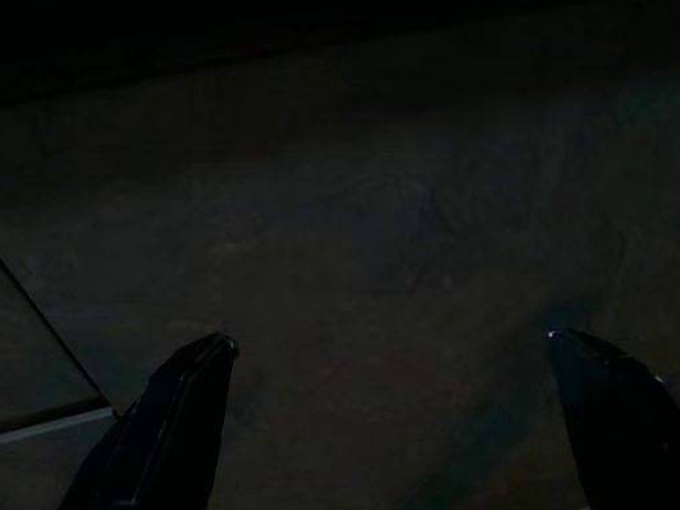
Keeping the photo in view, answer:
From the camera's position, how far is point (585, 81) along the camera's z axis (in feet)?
0.799

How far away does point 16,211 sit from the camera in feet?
0.732

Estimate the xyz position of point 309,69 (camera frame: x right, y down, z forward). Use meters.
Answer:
(-0.012, -0.073, 0.212)

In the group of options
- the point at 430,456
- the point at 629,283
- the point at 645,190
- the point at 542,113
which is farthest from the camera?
the point at 430,456

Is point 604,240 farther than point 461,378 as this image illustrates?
No

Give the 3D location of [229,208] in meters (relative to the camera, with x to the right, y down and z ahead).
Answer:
(-0.050, -0.021, 0.246)

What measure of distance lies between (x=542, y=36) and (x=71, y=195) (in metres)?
0.206

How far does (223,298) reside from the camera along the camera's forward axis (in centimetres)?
28.2

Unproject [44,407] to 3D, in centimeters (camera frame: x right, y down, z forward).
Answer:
(-17.0, 8.8, 30.9)

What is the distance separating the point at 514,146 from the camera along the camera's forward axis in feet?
0.852

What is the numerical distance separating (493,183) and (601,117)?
0.060 metres

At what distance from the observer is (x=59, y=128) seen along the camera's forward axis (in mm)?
205

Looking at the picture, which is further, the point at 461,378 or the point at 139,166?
the point at 461,378

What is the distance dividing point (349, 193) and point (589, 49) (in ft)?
0.403

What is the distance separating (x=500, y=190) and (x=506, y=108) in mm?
47

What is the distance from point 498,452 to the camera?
49.2 centimetres

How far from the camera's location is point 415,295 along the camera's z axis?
0.316 m

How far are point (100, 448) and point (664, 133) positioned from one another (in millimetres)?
300

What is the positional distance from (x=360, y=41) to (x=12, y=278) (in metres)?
0.185

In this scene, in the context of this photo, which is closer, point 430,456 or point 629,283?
point 629,283

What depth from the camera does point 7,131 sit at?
202 mm

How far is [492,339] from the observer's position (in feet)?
1.196

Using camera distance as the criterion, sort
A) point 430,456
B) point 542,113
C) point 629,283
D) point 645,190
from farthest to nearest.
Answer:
point 430,456, point 629,283, point 645,190, point 542,113
